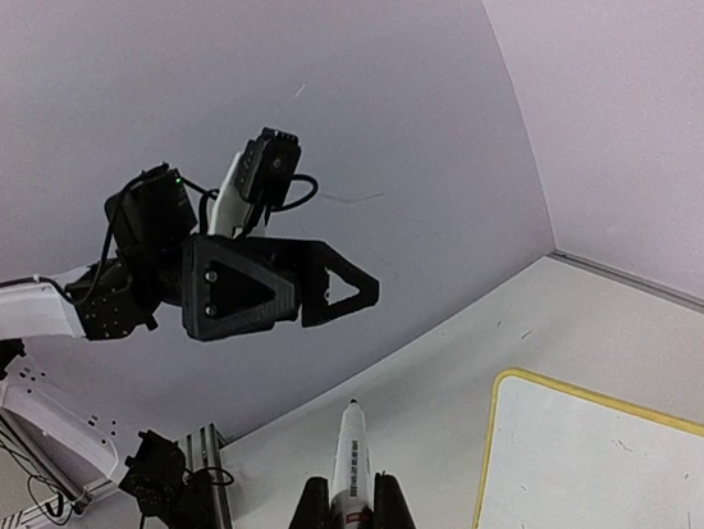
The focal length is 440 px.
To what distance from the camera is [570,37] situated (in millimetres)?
558

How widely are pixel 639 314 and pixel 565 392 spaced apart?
1.351 feet

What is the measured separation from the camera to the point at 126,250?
0.329m

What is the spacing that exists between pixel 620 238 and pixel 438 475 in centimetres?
50.9

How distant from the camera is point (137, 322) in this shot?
1.122ft

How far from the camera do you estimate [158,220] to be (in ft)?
1.052

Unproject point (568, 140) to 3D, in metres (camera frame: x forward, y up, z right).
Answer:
(0.683, 0.217, 0.376)

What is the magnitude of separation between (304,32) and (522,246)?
56.9cm

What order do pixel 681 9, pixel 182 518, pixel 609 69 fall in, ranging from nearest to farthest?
pixel 681 9, pixel 182 518, pixel 609 69

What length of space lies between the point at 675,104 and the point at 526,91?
30.2cm

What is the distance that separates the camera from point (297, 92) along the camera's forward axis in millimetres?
621

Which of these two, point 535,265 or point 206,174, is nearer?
point 206,174

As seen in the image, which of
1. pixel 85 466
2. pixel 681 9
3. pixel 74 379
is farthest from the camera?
pixel 85 466

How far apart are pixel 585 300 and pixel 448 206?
28.5 centimetres

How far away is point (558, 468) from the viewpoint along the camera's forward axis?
0.267 meters

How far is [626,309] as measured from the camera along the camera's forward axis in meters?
0.583

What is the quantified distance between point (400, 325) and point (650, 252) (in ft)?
1.503

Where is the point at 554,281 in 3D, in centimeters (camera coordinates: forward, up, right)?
(73.2, -2.9, 36.2)

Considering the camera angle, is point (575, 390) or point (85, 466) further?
point (85, 466)

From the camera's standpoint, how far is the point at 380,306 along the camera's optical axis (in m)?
0.755

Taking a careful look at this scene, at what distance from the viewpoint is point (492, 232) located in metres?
0.801

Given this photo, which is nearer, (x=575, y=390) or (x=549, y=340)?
(x=575, y=390)

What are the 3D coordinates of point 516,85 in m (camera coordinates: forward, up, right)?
(0.733, 0.332, 0.304)
